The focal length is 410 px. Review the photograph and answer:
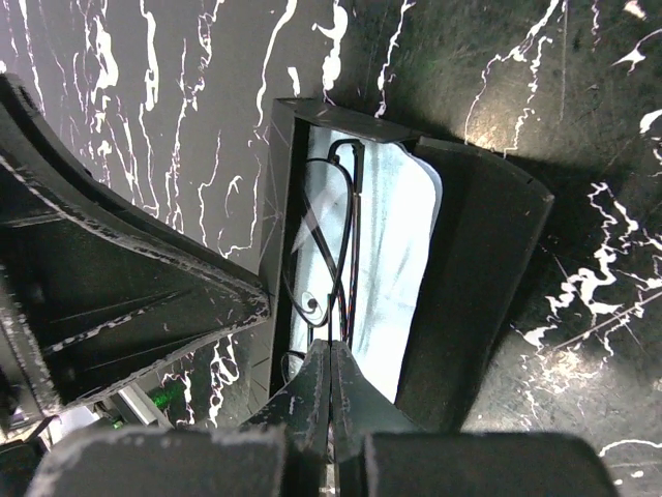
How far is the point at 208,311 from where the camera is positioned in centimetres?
15.3

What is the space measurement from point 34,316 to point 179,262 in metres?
0.044

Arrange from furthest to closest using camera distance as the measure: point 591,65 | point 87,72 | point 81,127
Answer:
point 81,127 → point 87,72 → point 591,65

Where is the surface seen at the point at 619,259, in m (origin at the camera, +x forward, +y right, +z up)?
(0.114, 0.081, -0.002)

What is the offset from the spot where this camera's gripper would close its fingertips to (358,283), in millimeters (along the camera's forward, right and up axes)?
(14, 11, 7)

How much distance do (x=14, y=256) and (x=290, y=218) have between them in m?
0.090

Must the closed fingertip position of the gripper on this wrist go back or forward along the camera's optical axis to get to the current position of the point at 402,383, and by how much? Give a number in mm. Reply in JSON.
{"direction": "back", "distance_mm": 75}

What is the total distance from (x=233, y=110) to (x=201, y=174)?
51 millimetres

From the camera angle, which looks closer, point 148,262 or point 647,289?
point 647,289

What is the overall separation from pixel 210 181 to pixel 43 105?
0.226 meters

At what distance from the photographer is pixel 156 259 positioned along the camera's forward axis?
137 mm

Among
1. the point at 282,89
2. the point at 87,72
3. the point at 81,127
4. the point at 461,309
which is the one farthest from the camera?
the point at 81,127

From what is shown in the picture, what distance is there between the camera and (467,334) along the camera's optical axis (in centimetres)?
14.8

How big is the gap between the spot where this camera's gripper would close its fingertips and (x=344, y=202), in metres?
0.039

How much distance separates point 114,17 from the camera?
22.8 centimetres

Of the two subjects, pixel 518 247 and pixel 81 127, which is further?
pixel 81 127

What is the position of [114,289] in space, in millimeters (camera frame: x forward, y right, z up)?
(133, -73, -12)

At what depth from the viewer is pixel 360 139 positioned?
14.2 centimetres

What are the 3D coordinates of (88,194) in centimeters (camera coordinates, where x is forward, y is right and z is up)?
(11.9, -7.3, 1.7)

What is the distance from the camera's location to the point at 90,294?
12.9 cm

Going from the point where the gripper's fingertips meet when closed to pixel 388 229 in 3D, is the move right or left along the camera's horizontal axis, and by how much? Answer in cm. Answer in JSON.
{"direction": "right", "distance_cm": 2.1}

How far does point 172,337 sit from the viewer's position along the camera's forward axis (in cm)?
14.4

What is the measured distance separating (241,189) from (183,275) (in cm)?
7.8

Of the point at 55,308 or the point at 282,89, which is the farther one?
the point at 282,89

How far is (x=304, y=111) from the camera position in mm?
146

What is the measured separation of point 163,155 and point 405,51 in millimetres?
173

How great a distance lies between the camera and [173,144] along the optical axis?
236mm
